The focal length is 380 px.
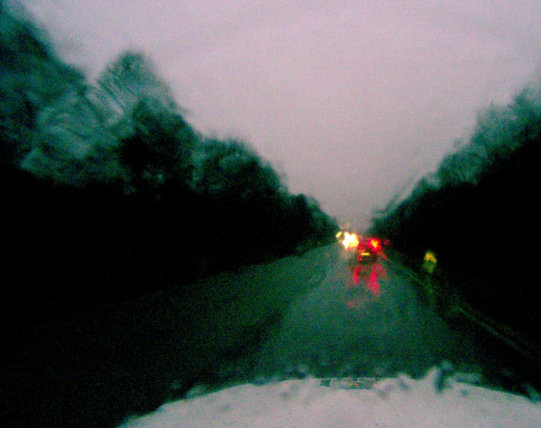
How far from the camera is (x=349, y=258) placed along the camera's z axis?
22.3 m

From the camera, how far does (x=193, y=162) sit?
28.0 meters

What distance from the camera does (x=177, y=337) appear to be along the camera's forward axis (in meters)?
6.23

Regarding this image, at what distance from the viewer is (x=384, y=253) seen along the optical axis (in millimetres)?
21927

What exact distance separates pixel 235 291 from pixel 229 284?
1440 mm

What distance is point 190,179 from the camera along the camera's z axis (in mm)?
26870

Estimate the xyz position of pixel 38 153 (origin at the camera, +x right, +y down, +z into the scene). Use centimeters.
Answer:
(-803, -201, 1553)

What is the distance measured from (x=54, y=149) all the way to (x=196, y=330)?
1095cm

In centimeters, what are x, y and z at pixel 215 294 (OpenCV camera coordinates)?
(-136, 215, 1028)

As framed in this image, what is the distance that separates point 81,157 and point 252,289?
33.7 ft

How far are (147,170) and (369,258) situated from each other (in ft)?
45.4

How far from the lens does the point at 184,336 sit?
6.21 meters

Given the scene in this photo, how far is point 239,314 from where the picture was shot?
771 centimetres

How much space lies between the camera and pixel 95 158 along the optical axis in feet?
57.0

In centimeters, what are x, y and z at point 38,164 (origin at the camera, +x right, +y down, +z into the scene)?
(-742, -152, 1431)

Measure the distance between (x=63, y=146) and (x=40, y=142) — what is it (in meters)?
0.91

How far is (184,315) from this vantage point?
24.9 ft

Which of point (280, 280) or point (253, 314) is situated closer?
point (253, 314)

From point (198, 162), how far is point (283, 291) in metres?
19.0
